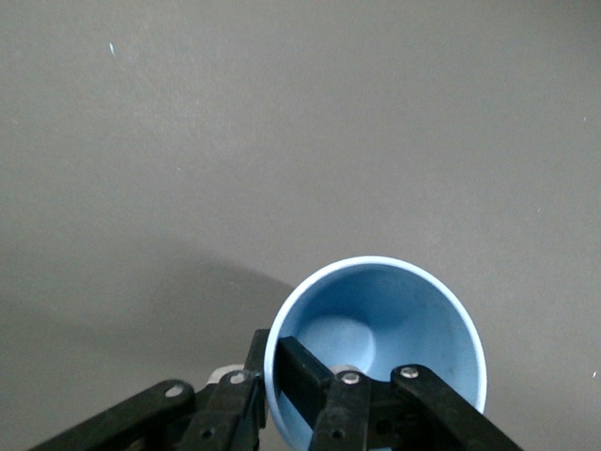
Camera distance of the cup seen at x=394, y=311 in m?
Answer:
0.186 meters
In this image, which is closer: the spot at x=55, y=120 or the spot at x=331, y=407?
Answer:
the spot at x=331, y=407
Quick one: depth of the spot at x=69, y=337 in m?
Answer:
0.232 meters
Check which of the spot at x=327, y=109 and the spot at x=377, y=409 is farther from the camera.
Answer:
the spot at x=327, y=109
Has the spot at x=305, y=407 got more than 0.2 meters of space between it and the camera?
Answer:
no
